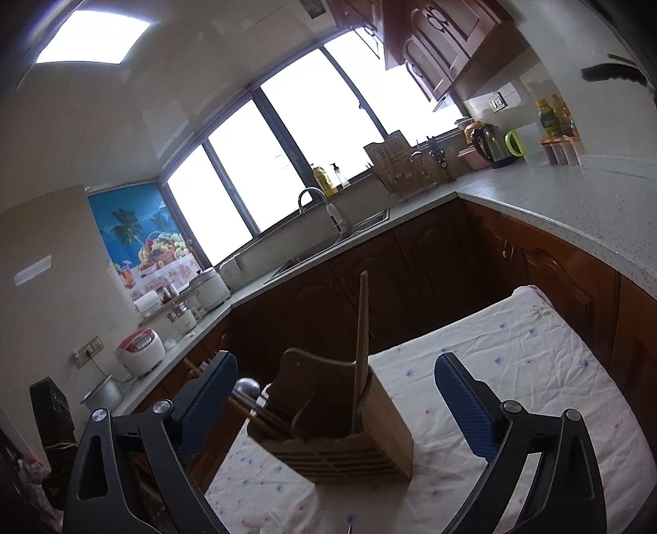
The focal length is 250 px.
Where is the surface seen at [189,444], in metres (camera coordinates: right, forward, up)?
(-0.047, 0.061, -0.054)

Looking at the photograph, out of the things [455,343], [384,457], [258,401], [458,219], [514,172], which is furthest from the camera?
[458,219]

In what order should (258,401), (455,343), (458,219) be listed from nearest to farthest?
1. (258,401)
2. (455,343)
3. (458,219)

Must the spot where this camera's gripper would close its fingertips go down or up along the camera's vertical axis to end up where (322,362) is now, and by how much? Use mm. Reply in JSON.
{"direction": "down", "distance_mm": 34}

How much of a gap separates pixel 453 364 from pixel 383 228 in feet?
3.014

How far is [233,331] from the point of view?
1.240 m

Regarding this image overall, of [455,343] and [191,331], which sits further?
[191,331]

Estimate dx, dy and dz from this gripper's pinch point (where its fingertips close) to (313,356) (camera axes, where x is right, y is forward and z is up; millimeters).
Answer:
(-18, 86, -30)

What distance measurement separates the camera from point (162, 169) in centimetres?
164.9

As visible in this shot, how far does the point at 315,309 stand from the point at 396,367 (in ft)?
2.734

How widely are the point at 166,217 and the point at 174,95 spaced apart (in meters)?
1.027

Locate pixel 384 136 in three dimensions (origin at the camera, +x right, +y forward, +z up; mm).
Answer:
(302, 1302, 854)

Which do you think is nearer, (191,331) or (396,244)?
(396,244)

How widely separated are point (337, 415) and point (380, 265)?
33.63 inches

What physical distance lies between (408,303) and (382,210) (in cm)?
59.4

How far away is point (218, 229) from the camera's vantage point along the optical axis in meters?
1.763

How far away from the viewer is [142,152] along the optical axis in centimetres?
123.9

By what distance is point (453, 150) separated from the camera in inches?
43.87

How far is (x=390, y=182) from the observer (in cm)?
118.2

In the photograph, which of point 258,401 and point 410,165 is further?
point 410,165

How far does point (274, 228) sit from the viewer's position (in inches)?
62.70

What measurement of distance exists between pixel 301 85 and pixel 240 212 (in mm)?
982

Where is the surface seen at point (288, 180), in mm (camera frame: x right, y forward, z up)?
(-292, 1526, 651)

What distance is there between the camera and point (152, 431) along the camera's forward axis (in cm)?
5.0

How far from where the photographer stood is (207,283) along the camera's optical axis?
4.850 feet

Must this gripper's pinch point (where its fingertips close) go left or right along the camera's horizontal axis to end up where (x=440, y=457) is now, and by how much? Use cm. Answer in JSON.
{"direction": "right", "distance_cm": 10.4}

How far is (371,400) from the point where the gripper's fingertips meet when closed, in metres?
0.081
